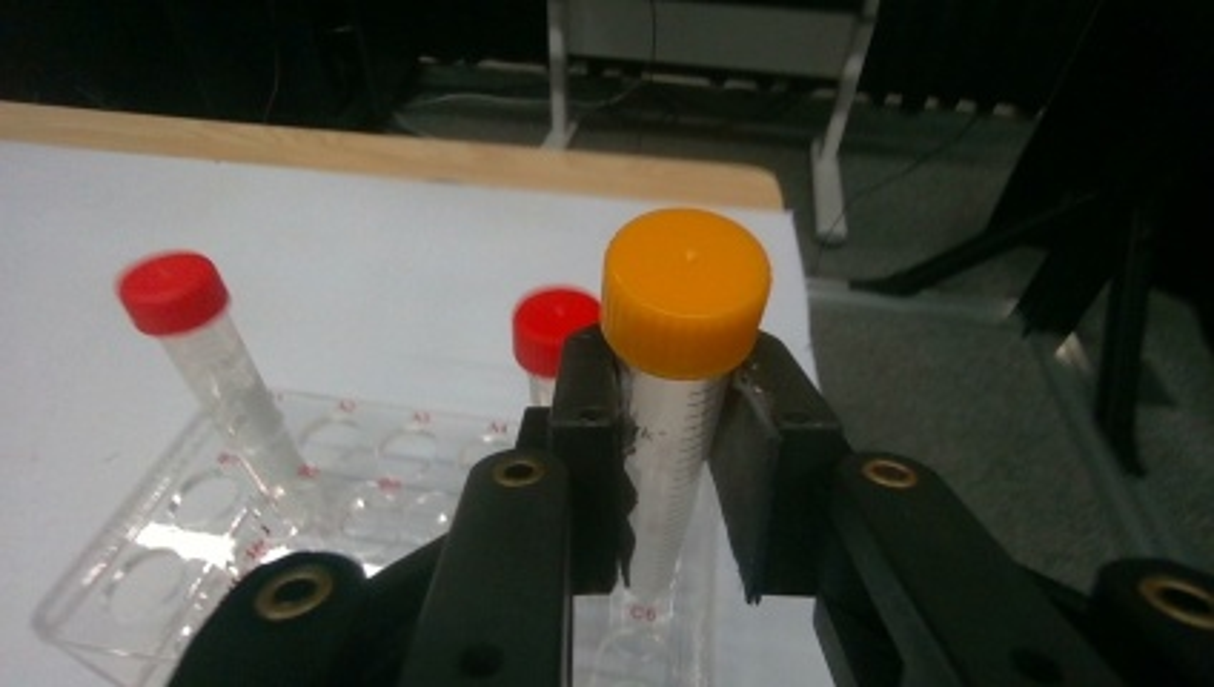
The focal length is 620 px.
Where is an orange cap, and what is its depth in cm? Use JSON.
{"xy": [685, 264], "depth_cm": 6.6}
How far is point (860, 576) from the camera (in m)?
0.067
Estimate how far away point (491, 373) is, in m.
0.297
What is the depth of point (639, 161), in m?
0.487
